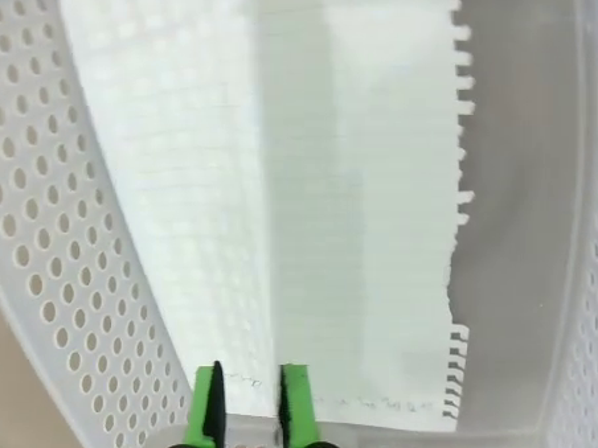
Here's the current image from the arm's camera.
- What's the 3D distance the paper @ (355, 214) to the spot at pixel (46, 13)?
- 14.3 centimeters
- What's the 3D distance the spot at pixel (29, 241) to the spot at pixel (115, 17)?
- 8.9 centimeters
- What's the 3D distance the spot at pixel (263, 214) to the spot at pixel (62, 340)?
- 9.2 centimeters
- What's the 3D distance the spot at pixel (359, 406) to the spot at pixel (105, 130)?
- 17.6 centimeters
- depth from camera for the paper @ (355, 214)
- 18.1 centimeters
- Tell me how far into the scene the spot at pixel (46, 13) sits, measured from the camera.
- 15.6 centimeters
